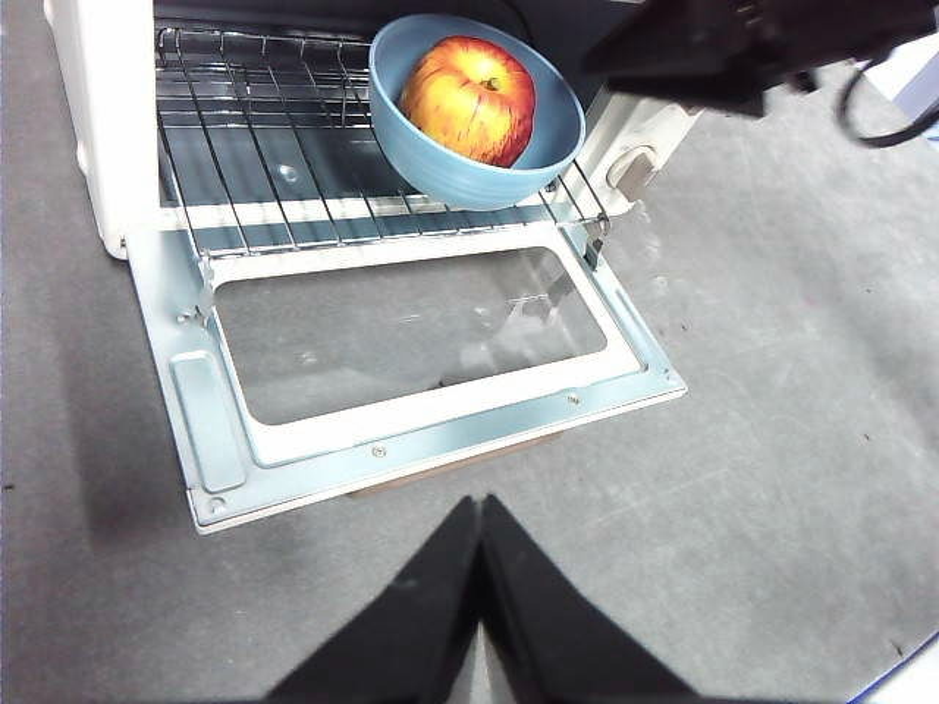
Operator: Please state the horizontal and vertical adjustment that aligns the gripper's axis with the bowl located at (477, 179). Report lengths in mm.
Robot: 3 mm left, 36 mm up
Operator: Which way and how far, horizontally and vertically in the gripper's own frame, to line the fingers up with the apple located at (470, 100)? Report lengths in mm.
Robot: 6 mm left, 72 mm up
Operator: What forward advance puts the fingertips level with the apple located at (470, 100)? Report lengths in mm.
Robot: 250 mm
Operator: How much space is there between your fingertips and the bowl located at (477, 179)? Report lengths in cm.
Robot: 23.3 cm
